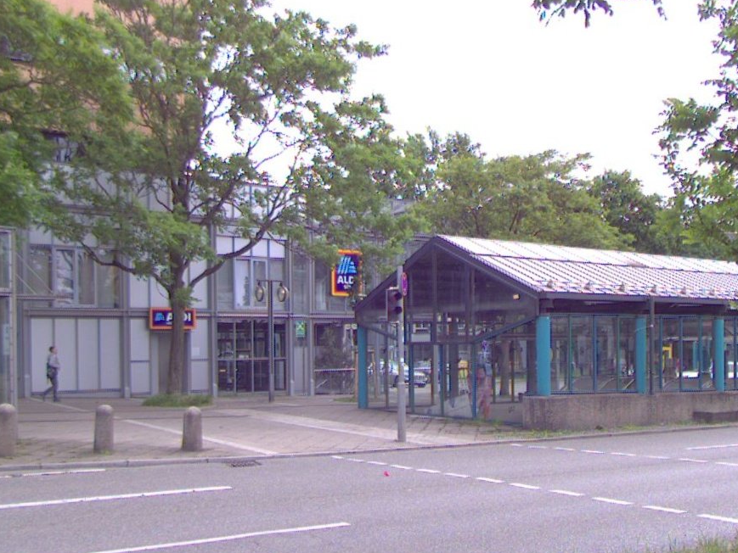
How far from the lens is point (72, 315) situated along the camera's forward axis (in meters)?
28.7

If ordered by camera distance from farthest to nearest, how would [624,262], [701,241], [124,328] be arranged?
[124,328] → [624,262] → [701,241]

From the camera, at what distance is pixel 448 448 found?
1403 centimetres

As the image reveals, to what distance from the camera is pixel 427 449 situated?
13.9 meters

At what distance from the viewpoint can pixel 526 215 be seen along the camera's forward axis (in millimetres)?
31919

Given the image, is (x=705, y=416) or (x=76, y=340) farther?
(x=76, y=340)

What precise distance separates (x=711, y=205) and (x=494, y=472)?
6.73 m

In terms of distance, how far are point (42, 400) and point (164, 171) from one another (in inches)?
286

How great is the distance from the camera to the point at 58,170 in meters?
28.7

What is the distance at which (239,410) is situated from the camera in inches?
844

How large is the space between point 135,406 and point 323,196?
867 centimetres

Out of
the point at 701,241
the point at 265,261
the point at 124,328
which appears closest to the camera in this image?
the point at 701,241

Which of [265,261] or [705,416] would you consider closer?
[705,416]

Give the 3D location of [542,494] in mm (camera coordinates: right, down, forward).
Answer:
(1885, 2281, 8907)

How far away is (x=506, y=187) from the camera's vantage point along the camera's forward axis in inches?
1210

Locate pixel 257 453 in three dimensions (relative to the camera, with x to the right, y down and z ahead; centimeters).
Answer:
(-184, 282, 1366)

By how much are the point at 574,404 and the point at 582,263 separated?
4695 millimetres

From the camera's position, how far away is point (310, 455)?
42.4ft

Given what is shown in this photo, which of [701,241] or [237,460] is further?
[237,460]

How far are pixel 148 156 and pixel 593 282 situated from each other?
12544 mm

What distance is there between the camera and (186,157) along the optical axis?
79.5ft

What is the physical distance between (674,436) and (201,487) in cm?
1016

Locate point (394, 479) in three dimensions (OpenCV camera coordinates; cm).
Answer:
(31, 239, 1005)
